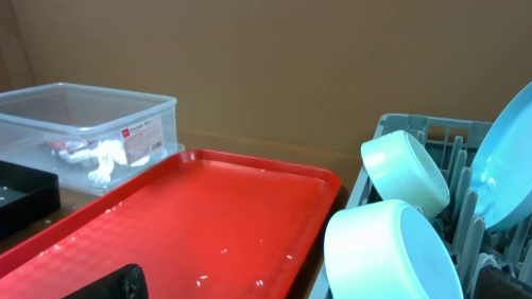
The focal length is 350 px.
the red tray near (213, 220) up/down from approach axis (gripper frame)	down by 0.190 meters
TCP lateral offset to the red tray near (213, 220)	left by 0.128 meters
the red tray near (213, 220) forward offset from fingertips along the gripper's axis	0.299 meters
